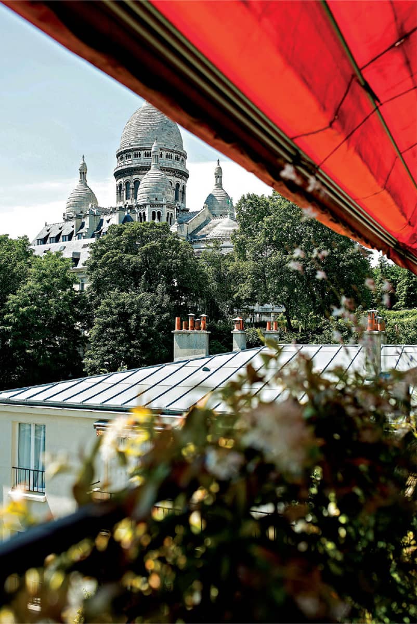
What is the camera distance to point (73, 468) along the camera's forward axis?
3.04 feet

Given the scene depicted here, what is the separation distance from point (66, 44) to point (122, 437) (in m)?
0.92

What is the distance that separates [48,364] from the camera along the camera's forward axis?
34875 millimetres

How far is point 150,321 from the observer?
34.8 meters

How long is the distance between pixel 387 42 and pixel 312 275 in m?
29.3

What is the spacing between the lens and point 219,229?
65125 mm

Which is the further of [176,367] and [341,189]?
[176,367]

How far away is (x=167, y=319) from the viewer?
1410 inches

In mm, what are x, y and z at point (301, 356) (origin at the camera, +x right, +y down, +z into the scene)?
(230, 111, 1395)

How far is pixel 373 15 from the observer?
1.88 metres

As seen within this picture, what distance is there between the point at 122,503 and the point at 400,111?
7.64 ft

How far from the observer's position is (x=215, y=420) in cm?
115

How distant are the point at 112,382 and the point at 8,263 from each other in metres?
29.3

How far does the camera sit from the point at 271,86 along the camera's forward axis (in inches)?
73.7

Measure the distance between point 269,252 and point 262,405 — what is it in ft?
111

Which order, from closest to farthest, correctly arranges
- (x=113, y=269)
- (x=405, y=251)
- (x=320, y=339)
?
1. (x=405, y=251)
2. (x=320, y=339)
3. (x=113, y=269)

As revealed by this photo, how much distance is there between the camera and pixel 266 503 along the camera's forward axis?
104 centimetres

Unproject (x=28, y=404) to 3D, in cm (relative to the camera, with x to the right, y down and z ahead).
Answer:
(-324, 167, 1019)

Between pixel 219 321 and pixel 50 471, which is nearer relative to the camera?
pixel 50 471

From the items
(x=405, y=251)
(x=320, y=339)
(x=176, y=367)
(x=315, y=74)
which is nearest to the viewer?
(x=315, y=74)

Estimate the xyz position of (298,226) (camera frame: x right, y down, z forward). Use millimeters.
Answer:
(5126, -4831, 32188)

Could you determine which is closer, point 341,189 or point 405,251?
point 341,189

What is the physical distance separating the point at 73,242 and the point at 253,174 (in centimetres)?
7104
